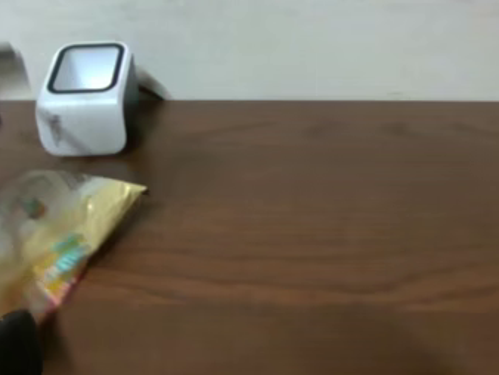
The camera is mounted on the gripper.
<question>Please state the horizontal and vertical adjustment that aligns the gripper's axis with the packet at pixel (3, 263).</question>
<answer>To center the packet at pixel (3, 263) on the tool axis, the gripper moves 16.6 centimeters left and 9.7 centimeters down.</answer>
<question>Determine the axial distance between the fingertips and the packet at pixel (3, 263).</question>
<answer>For the fingertips to be even with the packet at pixel (3, 263), the arm must advance 16.7 centimeters.</answer>
